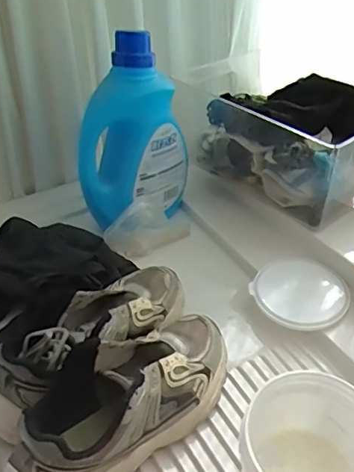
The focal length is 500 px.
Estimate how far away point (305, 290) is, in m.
0.624
